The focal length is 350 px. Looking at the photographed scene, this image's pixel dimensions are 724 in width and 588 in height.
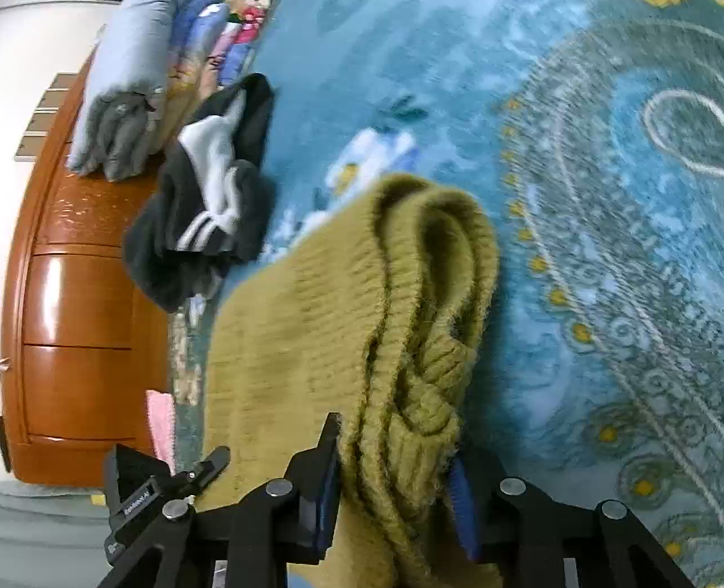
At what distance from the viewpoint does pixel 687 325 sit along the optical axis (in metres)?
0.073

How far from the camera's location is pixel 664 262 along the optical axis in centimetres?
8.1

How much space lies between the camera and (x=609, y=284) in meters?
0.098

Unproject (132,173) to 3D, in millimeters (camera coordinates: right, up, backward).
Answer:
(-684, 375, -823)

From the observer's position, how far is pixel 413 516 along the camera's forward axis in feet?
0.278

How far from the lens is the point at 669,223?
0.264 feet

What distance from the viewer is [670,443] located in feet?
0.228

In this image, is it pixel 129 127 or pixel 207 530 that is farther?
pixel 129 127

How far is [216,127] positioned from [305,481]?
395 mm

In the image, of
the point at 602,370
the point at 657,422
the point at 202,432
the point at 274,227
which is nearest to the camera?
the point at 657,422

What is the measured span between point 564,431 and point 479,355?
0.049 meters

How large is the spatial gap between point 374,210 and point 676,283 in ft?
0.351

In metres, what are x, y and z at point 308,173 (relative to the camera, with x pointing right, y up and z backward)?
(-0.049, 0.109, -0.299)

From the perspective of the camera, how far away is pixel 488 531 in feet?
0.187

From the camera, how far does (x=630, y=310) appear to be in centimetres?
9.1

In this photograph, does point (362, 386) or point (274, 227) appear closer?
point (362, 386)

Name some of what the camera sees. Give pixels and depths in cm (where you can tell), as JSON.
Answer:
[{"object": "blue carpet", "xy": [646, 257], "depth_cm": 8.7}, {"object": "yellow sweater", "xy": [336, 330]}]

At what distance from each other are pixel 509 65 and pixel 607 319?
0.446 feet
